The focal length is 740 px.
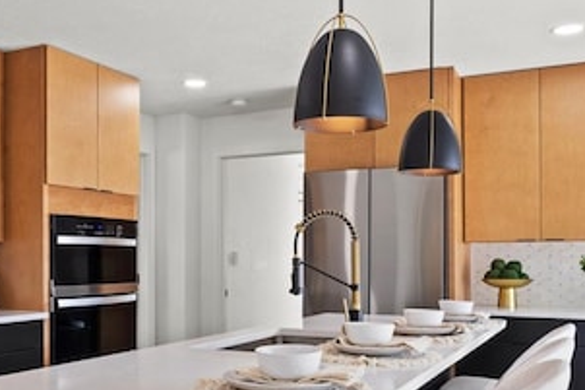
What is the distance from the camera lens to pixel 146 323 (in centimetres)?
570

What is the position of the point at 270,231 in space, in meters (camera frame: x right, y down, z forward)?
(-0.20, 0.32, 6.28)

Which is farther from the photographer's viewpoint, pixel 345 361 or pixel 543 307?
pixel 543 307

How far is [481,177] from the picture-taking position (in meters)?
4.78

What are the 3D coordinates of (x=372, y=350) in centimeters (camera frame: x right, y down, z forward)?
(23, 45, 212)

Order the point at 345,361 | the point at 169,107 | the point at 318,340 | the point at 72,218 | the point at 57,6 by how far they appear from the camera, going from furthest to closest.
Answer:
the point at 169,107
the point at 72,218
the point at 57,6
the point at 318,340
the point at 345,361

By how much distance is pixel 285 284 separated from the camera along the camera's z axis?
625 cm

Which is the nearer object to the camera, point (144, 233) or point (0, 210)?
point (0, 210)

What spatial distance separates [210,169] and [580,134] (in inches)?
109

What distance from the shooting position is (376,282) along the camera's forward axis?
4.55 m

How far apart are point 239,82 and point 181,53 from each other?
729 mm

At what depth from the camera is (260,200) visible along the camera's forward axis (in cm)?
627

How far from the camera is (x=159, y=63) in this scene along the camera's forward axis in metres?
4.46

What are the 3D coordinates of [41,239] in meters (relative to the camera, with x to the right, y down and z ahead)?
(-1.38, 0.24, 3.98)

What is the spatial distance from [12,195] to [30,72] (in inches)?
26.7

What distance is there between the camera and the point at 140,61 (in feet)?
14.5

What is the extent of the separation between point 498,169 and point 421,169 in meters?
1.81

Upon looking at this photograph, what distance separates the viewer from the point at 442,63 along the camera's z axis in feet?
14.9

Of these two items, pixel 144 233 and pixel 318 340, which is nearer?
pixel 318 340

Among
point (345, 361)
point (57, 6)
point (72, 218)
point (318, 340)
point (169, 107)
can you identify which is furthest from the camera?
point (169, 107)

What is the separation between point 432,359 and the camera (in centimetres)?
207

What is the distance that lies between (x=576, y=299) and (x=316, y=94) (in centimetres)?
330

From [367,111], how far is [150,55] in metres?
2.49
